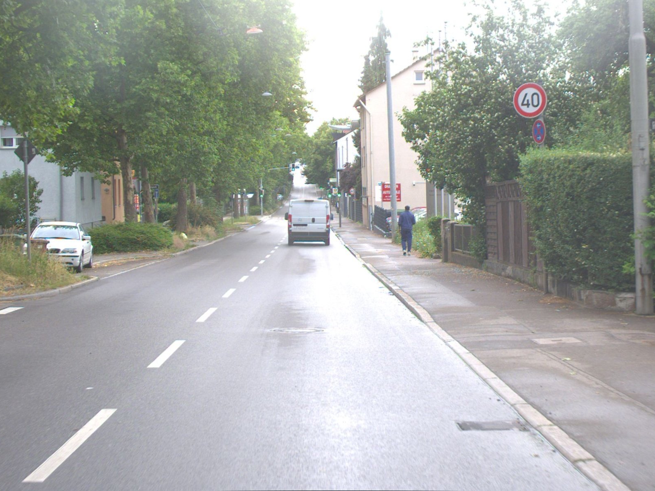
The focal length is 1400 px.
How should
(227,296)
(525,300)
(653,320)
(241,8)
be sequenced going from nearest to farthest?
1. (653,320)
2. (525,300)
3. (227,296)
4. (241,8)

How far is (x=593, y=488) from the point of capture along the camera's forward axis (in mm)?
8052

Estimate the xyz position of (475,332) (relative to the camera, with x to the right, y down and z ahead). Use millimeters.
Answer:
(1929, 1134, 18322)

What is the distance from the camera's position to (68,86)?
3177cm

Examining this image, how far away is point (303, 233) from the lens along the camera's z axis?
66713mm

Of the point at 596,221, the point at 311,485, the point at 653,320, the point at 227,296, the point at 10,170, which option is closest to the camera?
the point at 311,485

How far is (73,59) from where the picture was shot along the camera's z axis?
31.5 metres

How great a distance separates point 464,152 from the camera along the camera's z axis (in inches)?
1313

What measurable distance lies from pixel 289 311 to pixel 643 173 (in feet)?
20.5

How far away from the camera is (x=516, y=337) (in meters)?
17.5

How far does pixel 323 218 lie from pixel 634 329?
4952 cm

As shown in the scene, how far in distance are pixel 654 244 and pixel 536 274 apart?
8010 millimetres

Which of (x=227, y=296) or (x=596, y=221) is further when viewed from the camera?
(x=227, y=296)

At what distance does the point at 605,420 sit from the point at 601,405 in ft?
2.57

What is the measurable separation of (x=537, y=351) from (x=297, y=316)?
646 cm

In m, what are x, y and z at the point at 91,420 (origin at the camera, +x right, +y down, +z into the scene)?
(-1.78, 1.32, 10.64)

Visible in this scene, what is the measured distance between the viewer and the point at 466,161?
33.4 metres

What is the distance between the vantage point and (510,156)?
105 feet

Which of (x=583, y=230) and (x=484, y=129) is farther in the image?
(x=484, y=129)

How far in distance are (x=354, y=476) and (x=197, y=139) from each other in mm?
52332

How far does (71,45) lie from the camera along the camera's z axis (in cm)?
2978

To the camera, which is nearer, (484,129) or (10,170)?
(484,129)

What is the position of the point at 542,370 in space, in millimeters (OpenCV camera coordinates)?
(2104, 1218, 13748)
